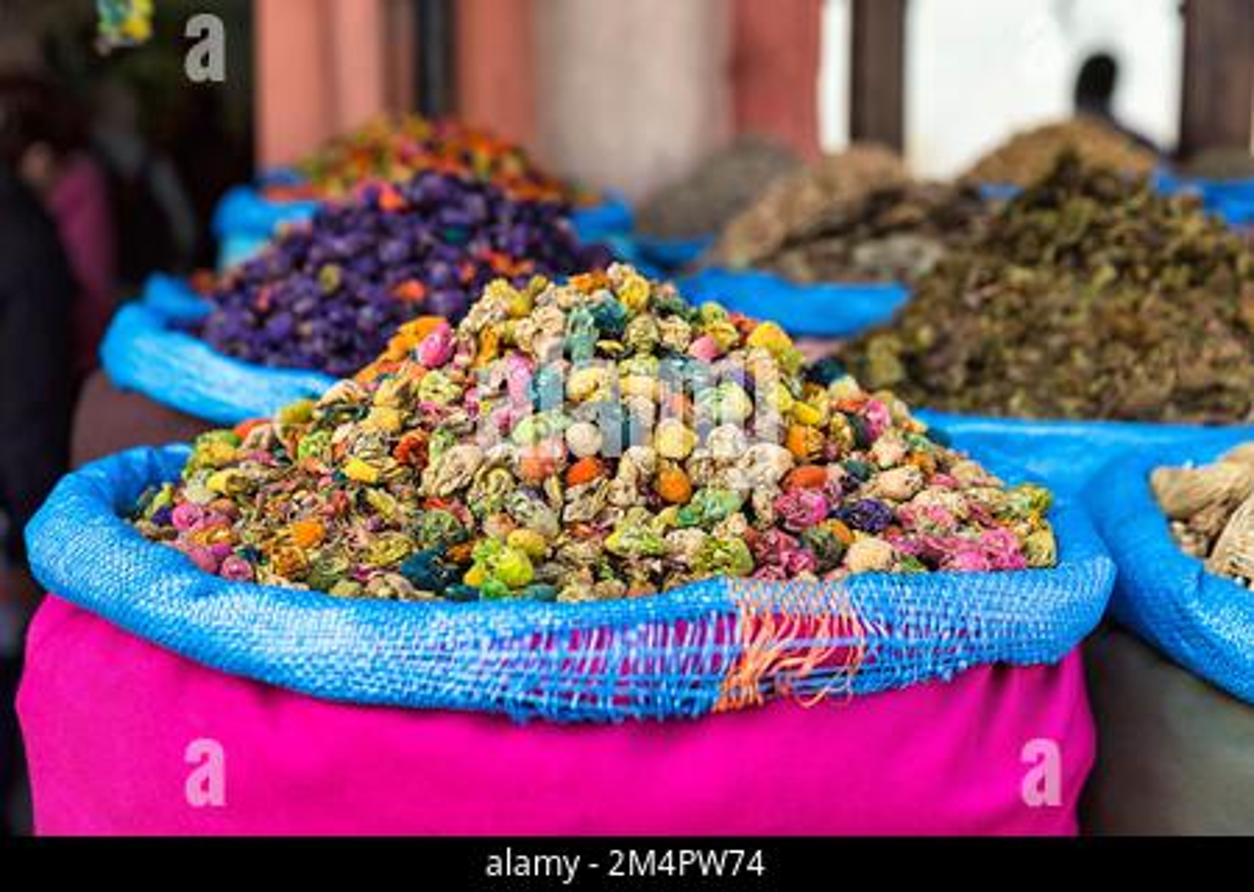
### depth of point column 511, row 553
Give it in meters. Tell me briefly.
Roughly 1.29 m from the viewpoint.

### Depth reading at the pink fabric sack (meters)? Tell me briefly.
Looks like 1.23 m.

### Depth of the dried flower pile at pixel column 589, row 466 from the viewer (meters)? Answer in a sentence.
The dried flower pile at pixel column 589, row 466 sits about 1.35 m away.

